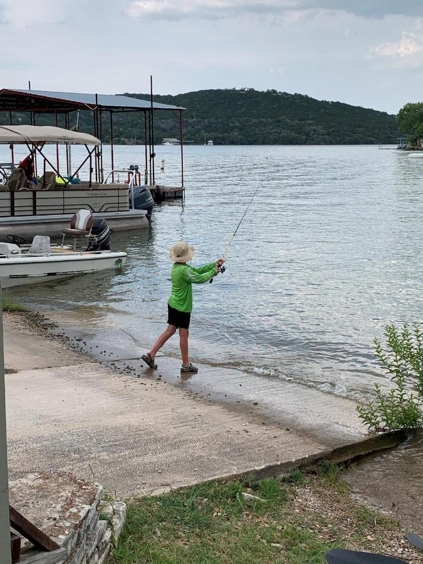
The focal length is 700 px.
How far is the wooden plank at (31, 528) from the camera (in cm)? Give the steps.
Edges: (9, 506), (59, 548)
Real size ≈ 28.6 cm
Size in the image = √((59 - 9)² + (548 - 506)²) = 65 px
Depth = focal length × real size / size in the image = 700 × 28.6 / 65 = 308.0 cm
